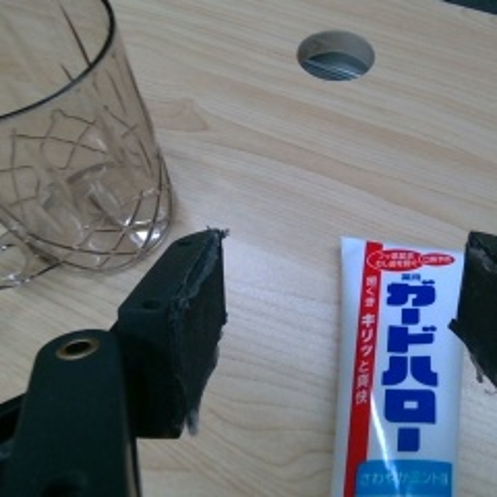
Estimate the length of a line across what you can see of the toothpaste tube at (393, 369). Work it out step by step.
Actual span ≈ 4.3 cm
Opposite edges: (341, 367), (461, 372)
Span in the image = sqrt((461 - 341)^2 + (372 - 367)^2) = 120 px
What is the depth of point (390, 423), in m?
0.15
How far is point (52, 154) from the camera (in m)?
0.14
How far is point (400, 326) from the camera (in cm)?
17.3
